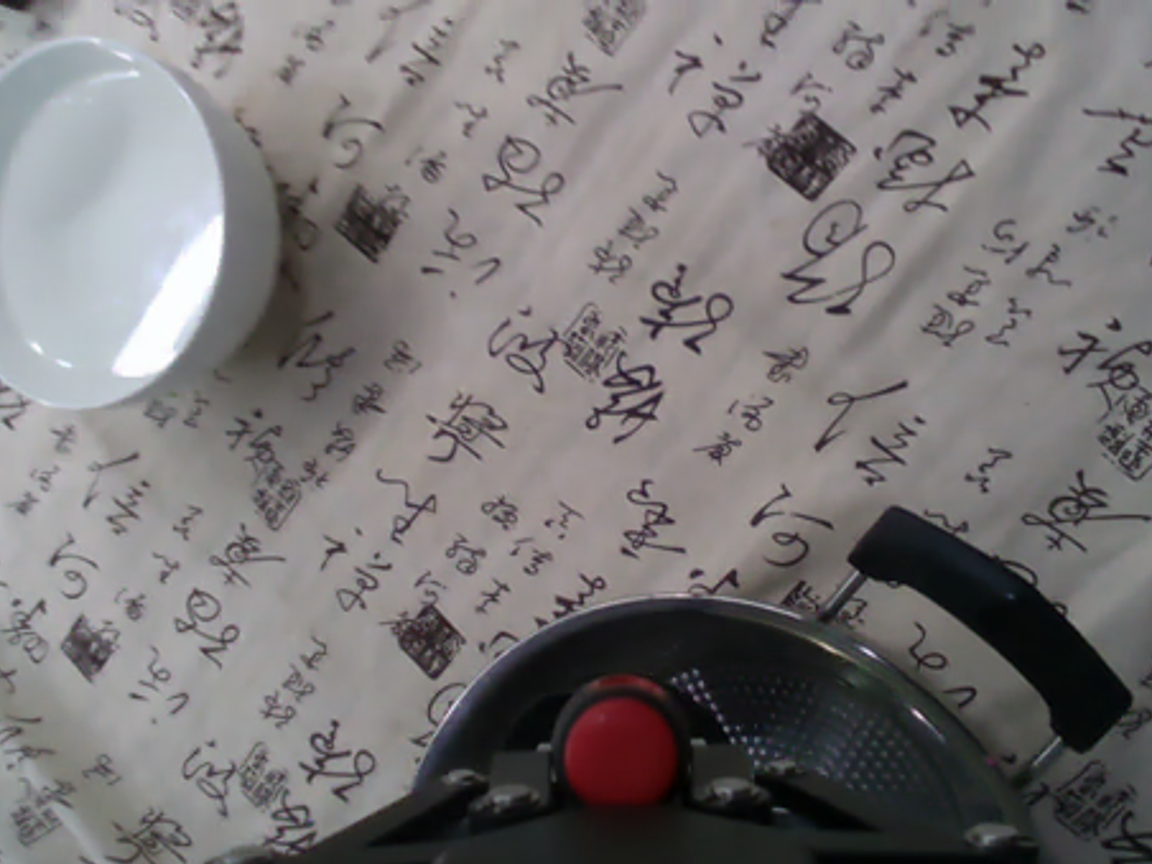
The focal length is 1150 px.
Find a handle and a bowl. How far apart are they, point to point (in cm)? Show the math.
Handle: at (906, 551), depth ≈ 40.9 cm
Bowl: at (108, 225), depth ≈ 63.2 cm
Difference in the image plane ≈ 41.6 cm
Depth difference = 63.2 - 40.9 = 22.3 cm
Straight-line distance = sqrt(difference in the image plane^2 + depth difference^2) = sqrt(41.6^2 + 22.3^2) = 47.2 cm
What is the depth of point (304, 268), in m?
0.621
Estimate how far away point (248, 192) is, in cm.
56.0
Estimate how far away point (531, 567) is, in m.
0.584
